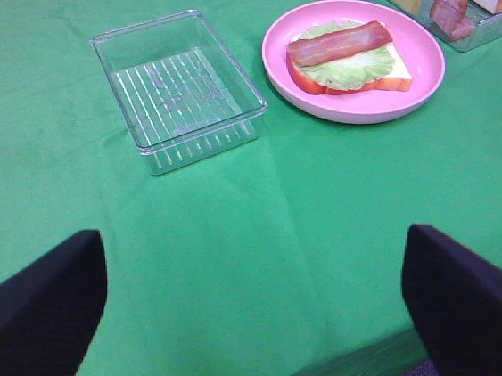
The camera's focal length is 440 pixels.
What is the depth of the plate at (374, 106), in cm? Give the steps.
Real span ≈ 20.7 cm
Opposite edges: (263, 61), (444, 61)
Span in pixels = 444 - 263 = 181 px
Depth = focal length * real span / span in pixels = 440 * 20.7 / 181 = 50.3 cm
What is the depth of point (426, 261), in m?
0.11
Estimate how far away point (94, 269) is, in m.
0.11
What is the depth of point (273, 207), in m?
0.42
